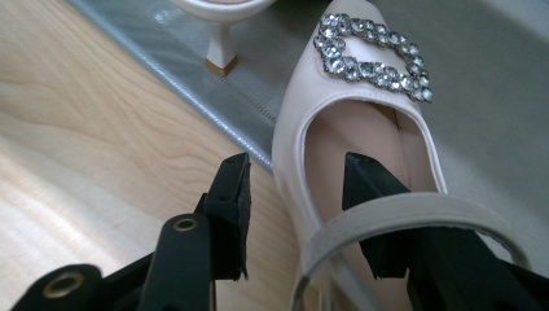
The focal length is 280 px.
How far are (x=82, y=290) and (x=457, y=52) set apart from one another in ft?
0.802

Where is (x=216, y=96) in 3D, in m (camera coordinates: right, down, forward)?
(-0.035, -0.036, 0.172)

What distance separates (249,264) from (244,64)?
4.80 inches

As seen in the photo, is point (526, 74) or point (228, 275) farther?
point (526, 74)

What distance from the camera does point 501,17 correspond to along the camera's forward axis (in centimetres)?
21.2

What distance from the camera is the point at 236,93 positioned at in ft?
0.573

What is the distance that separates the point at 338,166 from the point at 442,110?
0.278ft

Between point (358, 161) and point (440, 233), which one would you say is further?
point (358, 161)

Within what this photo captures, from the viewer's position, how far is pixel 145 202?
154 mm

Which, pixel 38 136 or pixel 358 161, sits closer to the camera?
pixel 358 161

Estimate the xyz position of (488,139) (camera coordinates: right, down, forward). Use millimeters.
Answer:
(140, -10, 182)

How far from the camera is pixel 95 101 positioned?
16.8 centimetres

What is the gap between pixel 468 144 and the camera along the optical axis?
180 mm

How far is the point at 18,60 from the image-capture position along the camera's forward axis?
0.171 m

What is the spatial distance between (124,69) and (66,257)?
0.112 metres

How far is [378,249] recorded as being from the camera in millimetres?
73

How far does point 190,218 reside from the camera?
0.072 m

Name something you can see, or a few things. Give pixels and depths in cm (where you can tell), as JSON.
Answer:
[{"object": "pale wooden tabletop", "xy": [84, 149], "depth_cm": 15.9}, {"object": "shoe", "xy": [363, 130], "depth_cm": 16.8}, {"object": "grey shelf mat", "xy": [491, 58], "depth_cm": 20.1}, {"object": "rhinestone buckle", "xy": [367, 70]}]
